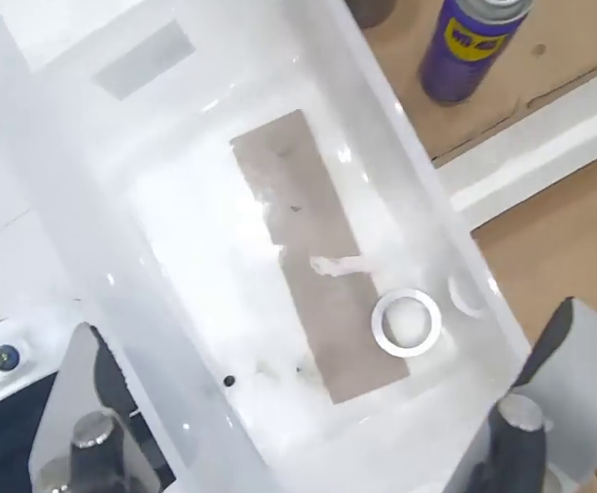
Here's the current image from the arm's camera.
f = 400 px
From the lens, point (231, 322) is about 0.30 m away.
The camera is separated from point (445, 70) by 0.26 m.
Point (568, 47) lies at roughly 0.30 m from the camera.
The distance between the lens and point (488, 243) is 0.29 m.
Along the camera's viewing axis, point (322, 358) is 0.29 m out.
Seen from the camera, point (342, 271) lies at a depth of 0.30 m.
